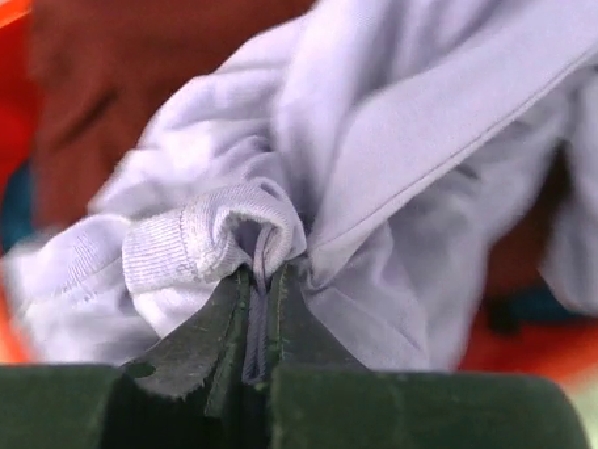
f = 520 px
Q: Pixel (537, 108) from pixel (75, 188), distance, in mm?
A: 194 mm
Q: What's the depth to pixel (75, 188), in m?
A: 0.234 m
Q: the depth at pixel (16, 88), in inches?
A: 11.6 in
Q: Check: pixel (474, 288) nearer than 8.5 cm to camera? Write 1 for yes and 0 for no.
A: 0
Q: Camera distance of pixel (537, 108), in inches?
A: 7.0 in
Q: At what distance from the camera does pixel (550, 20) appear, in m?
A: 0.137 m
